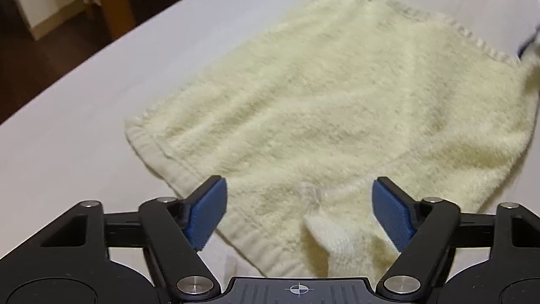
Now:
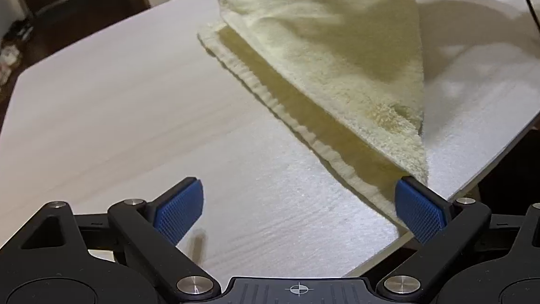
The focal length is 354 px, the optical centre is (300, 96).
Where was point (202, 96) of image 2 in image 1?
hidden
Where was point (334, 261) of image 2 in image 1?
out of view
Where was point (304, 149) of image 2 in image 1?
out of view
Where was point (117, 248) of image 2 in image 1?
on the gripper
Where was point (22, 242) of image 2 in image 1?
on the gripper
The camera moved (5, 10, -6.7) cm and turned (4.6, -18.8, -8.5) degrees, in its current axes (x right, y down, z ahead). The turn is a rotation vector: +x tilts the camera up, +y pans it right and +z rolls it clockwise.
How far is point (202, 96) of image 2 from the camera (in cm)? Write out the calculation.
Same point in image 1: hidden, so can't triangulate
Estimated depth ≈ 24.8 cm
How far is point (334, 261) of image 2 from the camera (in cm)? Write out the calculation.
Same point in image 1: out of view, so can't triangulate
Estimated depth ≈ 14.3 cm
